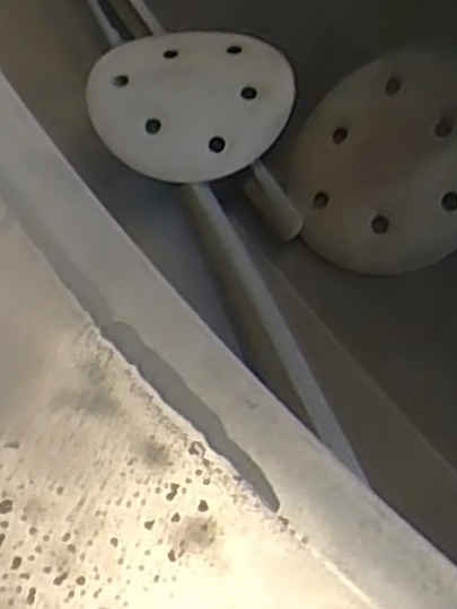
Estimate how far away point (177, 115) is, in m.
0.493
